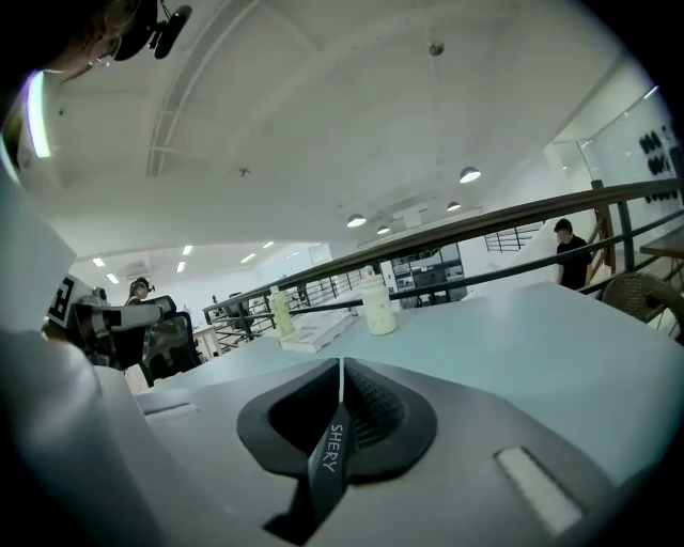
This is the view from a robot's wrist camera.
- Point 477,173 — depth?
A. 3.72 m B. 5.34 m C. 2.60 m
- C
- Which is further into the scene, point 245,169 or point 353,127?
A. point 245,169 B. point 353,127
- B
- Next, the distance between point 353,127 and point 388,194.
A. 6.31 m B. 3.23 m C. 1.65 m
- B
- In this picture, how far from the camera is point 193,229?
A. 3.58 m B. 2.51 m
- B
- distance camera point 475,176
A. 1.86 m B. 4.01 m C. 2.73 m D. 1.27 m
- C
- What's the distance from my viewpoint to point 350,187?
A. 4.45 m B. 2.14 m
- A
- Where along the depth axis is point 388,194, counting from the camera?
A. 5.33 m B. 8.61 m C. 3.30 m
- A
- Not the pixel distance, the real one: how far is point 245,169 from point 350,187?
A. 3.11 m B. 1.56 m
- A
